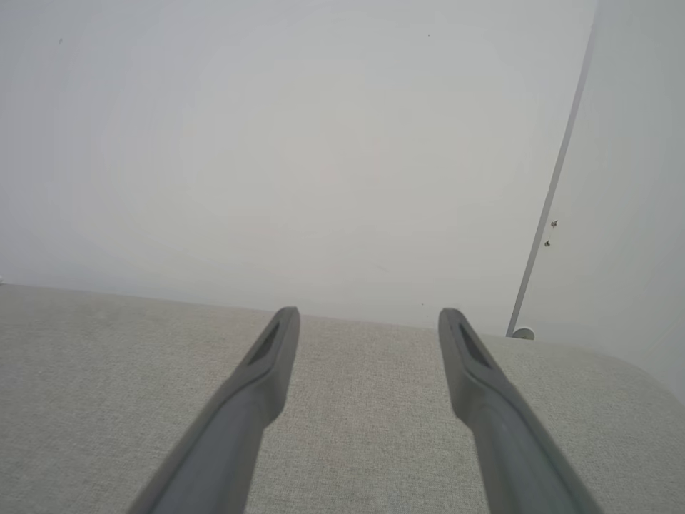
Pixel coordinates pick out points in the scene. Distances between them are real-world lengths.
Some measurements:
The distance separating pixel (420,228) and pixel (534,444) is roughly 0.536 m.
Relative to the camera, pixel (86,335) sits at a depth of 0.396 m.
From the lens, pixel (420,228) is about 0.584 m away.
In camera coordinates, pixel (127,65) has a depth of 0.529 m.
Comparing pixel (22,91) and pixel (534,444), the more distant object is pixel (22,91).
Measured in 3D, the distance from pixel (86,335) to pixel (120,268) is 0.304 m.
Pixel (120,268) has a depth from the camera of 0.664 m.
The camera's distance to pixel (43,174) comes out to 0.609 m.
